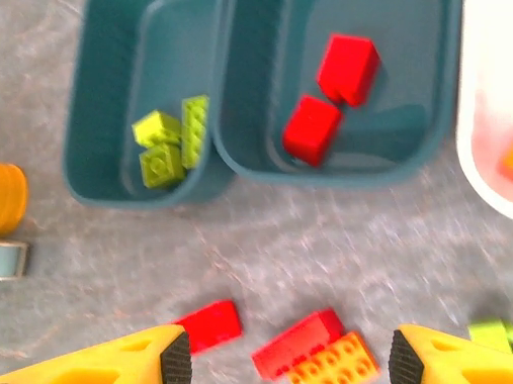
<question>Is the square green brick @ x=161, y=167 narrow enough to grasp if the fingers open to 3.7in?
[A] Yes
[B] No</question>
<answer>[A] Yes</answer>
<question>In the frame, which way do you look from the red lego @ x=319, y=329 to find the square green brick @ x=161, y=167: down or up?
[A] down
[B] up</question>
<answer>[B] up</answer>
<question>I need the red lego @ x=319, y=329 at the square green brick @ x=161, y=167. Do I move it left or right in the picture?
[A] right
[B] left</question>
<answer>[B] left</answer>
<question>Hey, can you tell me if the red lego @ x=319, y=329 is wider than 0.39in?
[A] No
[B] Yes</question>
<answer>[B] Yes</answer>
